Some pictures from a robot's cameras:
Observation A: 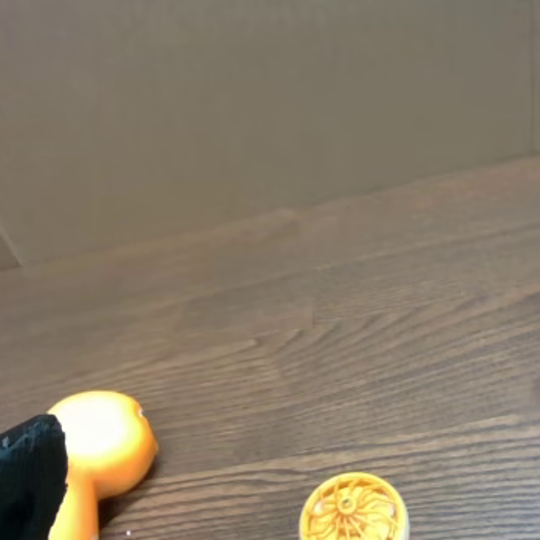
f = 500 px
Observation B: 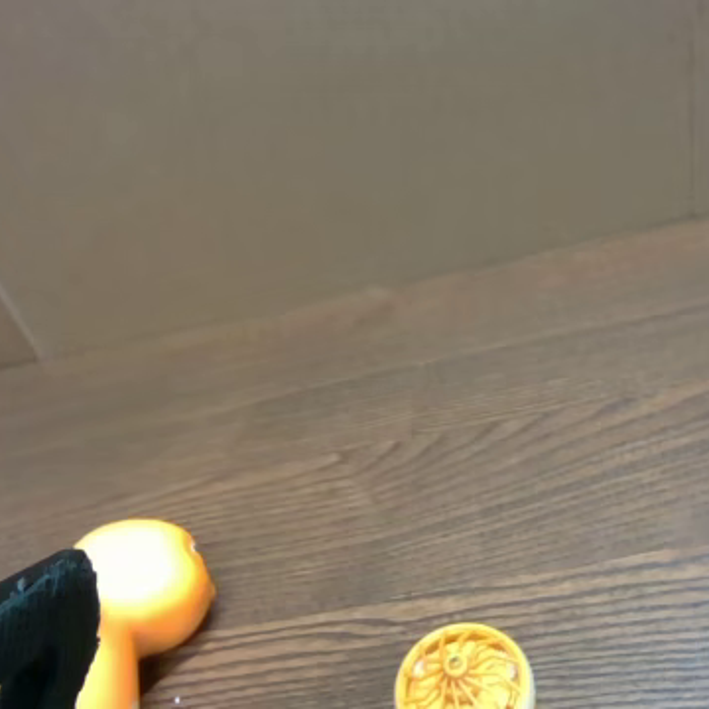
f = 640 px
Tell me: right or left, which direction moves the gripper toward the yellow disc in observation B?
Right
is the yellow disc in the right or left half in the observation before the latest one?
Right
